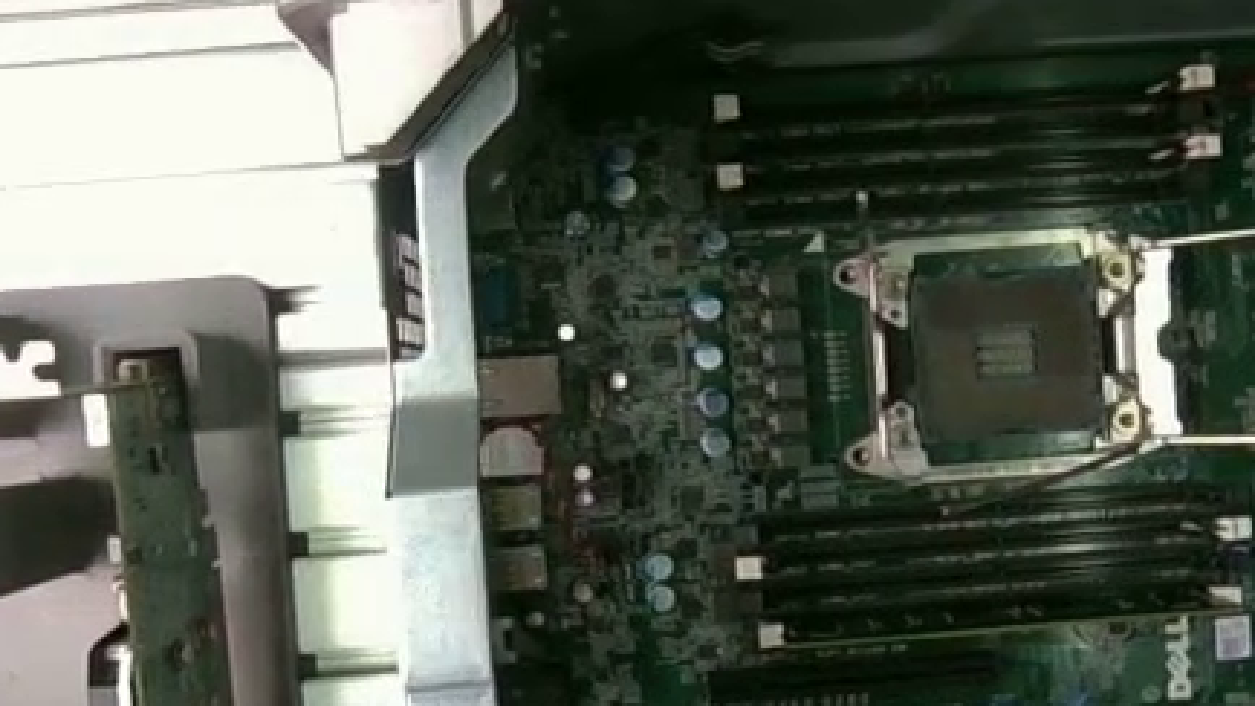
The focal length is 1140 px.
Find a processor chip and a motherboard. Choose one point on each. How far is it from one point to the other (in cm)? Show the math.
Processor chip: pixel (1007, 342), depth ≈ 35.2 cm
Motherboard: pixel (967, 423), depth ≈ 35.2 cm
Difference across the image ≈ 2.8 cm
Depth difference = 35.2 − 35.2 = 0.0 cm
Distance = √(difference across the image² + depth difference²) = √(2.8² + 0.0²) = 2.8 cm
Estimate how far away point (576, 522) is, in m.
0.348
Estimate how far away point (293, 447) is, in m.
0.370
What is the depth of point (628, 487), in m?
0.340
